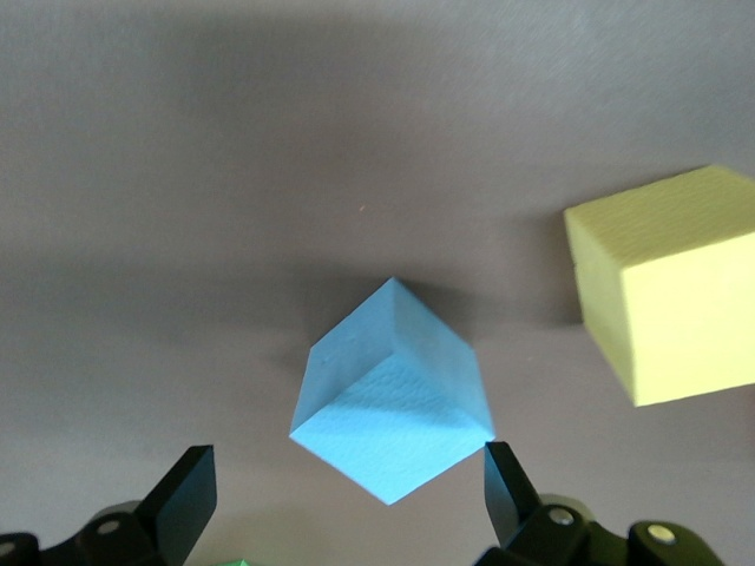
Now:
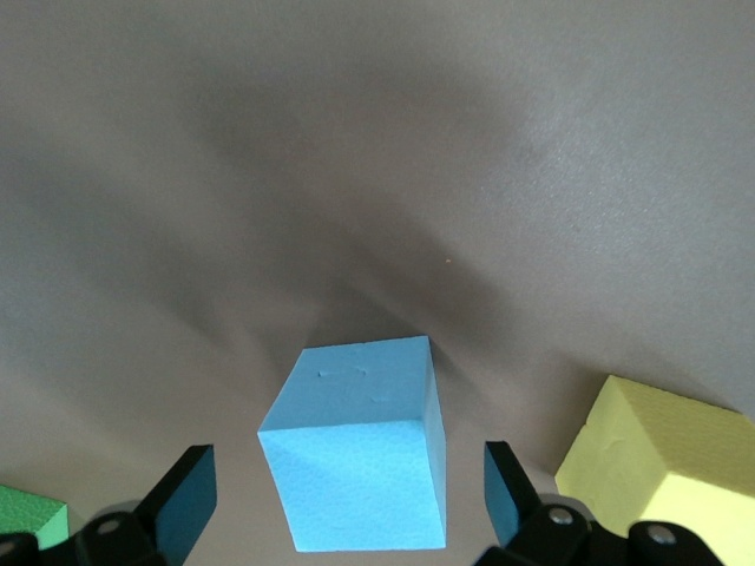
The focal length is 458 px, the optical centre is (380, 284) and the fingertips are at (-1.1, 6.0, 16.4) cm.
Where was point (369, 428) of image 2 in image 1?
[361, 383]
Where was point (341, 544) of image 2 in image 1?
[415, 481]
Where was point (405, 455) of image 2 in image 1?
[403, 388]
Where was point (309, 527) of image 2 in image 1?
[382, 482]
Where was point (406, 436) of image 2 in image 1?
[392, 373]
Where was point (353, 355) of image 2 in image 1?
[343, 330]
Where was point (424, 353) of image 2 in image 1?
[391, 294]
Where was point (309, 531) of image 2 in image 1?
[385, 485]
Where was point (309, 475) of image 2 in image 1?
[350, 444]
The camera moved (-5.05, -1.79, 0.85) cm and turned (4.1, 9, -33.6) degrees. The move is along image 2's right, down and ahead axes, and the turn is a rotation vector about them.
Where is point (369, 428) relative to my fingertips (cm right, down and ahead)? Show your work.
Match in image 1: (361, 383)
Lens distortion: small
Without the rotation = (361, 383) rotated by (-4.1, -9, 33.6) degrees = (227, 370)
Shift in x = 227 - 369 = -142 px
Pixels from centre = 227 - 380 = -153 px
Depth = (focal length * move right - pixels from centre * move ahead) / shift = (458 * (-5.05) - (-153) * 0.85) / (-142) = (-2312.9 - (-130.05)) / (-142) = -2182.85 / (-142) = 15.4 cm
Right of the camera = (x - centre x) * depth / focal length = (369 - 380) * 15.4 / 458 = -0.4 cm
Down from the camera = (y - centre y) * depth / focal length = (428 - 284) * 15.4 / 458 = 4.8 cm
From the fingertips = (right, down, depth) - fingertips = (-0.4, 4.8, 15.4) - (-1.1, 6.0, 16.4) = (0.7, -1.2, -1.0) cm
Between the fingers? maybe
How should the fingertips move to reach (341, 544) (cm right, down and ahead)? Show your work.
Match in image 1: (415, 481)
Lens distortion: small
Without the rotation = (415, 481) rotated by (-4.1, -9, 33.6) degrees = (216, 488)
Shift in x = 216 - 341 = -125 px
Pixels from centre = 216 - 380 = -164 px
Depth = (focal length * move right - pixels from centre * move ahead) / shift = (458 * (-5.05) - (-164) * 0.85) / (-125) = (-2312.9 - (-139.4)) / (-125) = -2173.5 / (-125) = 17.4 cm
Right of the camera = (x - centre x) * depth / focal length = (341 - 380) * 17.4 / 458 = -1.5 cm
Down from the camera = (y - centre y) * depth / focal length = (544 - 284) * 17.4 / 458 = 9.9 cm
From the fingertips = (right, down, depth) - fingertips = (-1.5, 9.9, 17.4) - (-1.1, 6.0, 16.4) = (-0.4, 3.9, 1.0) cm
Between the fingers? no
